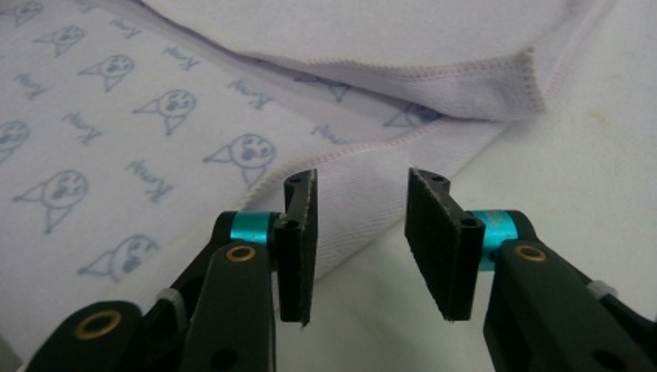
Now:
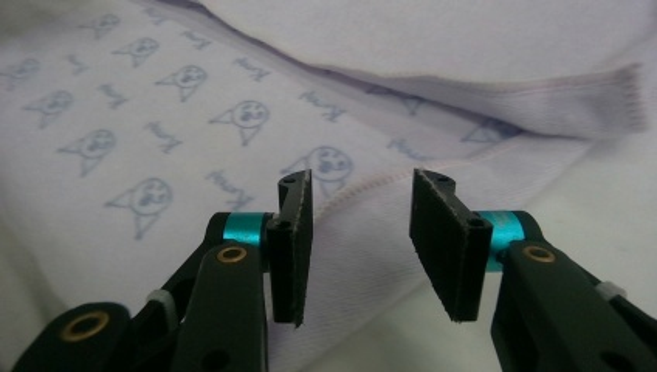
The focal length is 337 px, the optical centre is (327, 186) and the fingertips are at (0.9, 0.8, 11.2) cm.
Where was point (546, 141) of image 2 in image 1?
[462, 125]
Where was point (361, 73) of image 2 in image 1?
[288, 61]
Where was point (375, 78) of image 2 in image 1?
[301, 65]
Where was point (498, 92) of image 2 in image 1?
[412, 76]
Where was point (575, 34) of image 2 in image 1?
[497, 24]
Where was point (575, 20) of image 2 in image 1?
[498, 11]
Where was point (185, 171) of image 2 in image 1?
[103, 162]
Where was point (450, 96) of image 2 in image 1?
[370, 82]
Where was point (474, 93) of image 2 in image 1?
[391, 78]
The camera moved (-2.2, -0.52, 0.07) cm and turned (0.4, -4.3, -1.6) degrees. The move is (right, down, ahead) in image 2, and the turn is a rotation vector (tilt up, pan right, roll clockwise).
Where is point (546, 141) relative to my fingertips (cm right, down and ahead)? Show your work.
Match in image 1: (462, 125)
Lens distortion: small
Without the rotation = (462, 125) rotated by (-0.4, 4.3, 1.6) degrees = (494, 130)
Shift in x = 494 - 546 = -52 px
Pixels from centre = 494 - 327 = 167 px
Depth = (focal length × move right - pixels from centre × move ahead) / shift = (337 × (-2.2) - 167 × 0.07) / (-52) = (-741.4 - 11.69) / (-52) = -753.09 / (-52) = 14.5 cm
Right of the camera = (x - centre x) × depth / focal length = (546 - 327) × 14.5 / 337 = 9.4 cm
Down from the camera = (y - centre y) × depth / focal length = (141 - 186) × 14.5 / 337 = -1.9 cm
Offset = (right, down, depth) - fingertips = (9.4, -1.9, 14.5) - (0.9, 0.8, 11.2) = (8.5, -2.7, 3.3) cm
Is that point where the fingertips would close? no
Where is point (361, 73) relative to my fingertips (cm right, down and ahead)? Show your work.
Match in image 1: (288, 61)
Lens distortion: small
Without the rotation = (288, 61) rotated by (-0.4, 4.3, 1.6) degrees = (317, 64)
Shift in x = 317 - 361 = -44 px
Pixels from centre = 317 - 327 = -10 px
Depth = (focal length × move right - pixels from centre × move ahead) / shift = (337 × (-2.2) - (-10) × 0.07) / (-44) = (-741.4 - (-0.7)) / (-44) = -740.7 / (-44) = 16.8 cm
Right of the camera = (x - centre x) × depth / focal length = (361 - 327) × 16.8 / 337 = 1.7 cm
Down from the camera = (y - centre y) × depth / focal length = (73 - 186) × 16.8 / 337 = -5.6 cm
Offset = (right, down, depth) - fingertips = (1.7, -5.6, 16.8) - (0.9, 0.8, 11.2) = (0.8, -6.4, 5.6) cm
Is that point where the fingertips would close? no
